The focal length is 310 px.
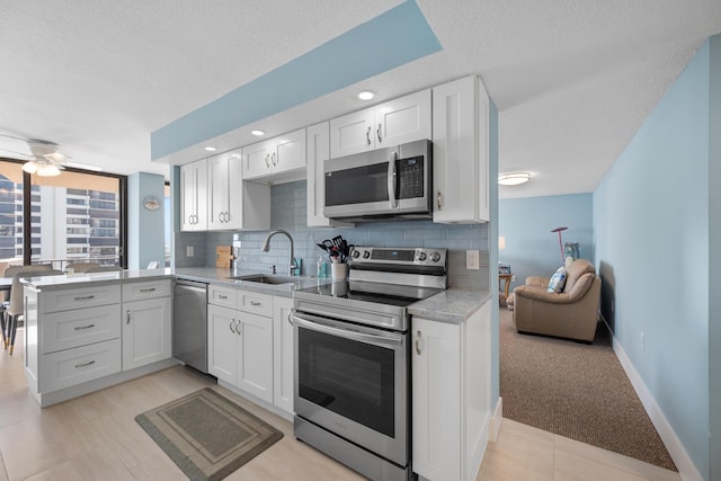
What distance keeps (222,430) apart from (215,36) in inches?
97.3

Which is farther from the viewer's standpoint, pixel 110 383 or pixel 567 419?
pixel 110 383

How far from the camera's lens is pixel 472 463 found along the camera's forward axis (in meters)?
1.54

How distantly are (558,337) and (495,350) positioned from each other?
260cm

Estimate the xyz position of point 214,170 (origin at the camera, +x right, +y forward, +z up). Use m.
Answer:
(-1.50, 3.20, 0.72)

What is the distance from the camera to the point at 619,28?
135cm

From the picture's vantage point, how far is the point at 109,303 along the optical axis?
2623mm

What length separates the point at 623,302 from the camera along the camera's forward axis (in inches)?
128

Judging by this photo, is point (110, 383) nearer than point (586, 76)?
No

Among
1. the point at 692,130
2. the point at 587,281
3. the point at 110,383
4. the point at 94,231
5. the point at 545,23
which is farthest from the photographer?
the point at 94,231

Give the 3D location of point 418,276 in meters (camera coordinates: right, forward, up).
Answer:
(0.39, 2.11, -0.24)

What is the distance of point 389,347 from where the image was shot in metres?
1.52

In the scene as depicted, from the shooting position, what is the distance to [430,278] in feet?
6.74

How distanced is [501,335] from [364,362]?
325cm

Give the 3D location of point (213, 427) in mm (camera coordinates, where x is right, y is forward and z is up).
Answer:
(-977, 2066, -1243)

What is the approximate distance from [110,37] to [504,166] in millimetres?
3981

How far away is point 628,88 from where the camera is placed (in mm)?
1960

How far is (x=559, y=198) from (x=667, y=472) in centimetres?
573

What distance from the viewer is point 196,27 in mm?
1790

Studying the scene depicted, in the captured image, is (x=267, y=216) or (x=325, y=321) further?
(x=267, y=216)

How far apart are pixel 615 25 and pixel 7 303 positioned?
575 centimetres

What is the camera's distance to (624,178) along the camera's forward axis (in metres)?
3.25

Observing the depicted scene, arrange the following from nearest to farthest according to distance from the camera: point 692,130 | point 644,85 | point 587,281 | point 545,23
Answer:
point 545,23, point 692,130, point 644,85, point 587,281
